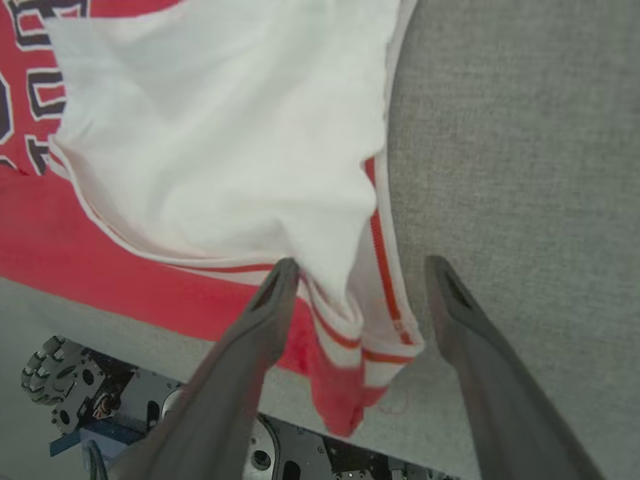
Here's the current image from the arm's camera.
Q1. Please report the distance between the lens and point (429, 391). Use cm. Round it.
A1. 12 cm

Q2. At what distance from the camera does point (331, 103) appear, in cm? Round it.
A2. 11 cm

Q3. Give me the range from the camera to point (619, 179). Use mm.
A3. 87 mm

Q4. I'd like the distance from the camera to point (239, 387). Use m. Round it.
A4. 0.07 m

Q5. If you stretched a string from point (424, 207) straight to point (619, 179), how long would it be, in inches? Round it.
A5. 2 in

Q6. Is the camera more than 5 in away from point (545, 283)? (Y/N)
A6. N

